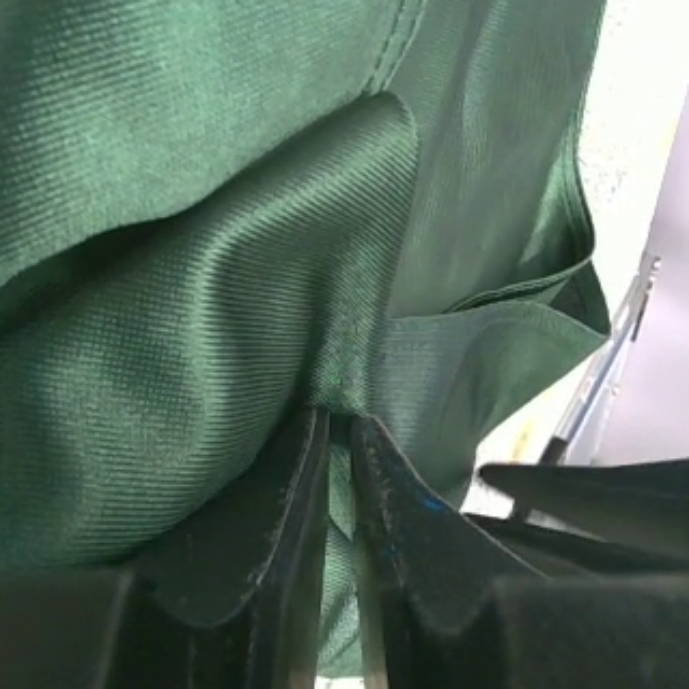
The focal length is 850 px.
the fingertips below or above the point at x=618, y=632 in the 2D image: above
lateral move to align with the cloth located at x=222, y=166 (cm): left: 1.4
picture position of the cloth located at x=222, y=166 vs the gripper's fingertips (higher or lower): higher
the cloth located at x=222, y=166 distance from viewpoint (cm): 10.8
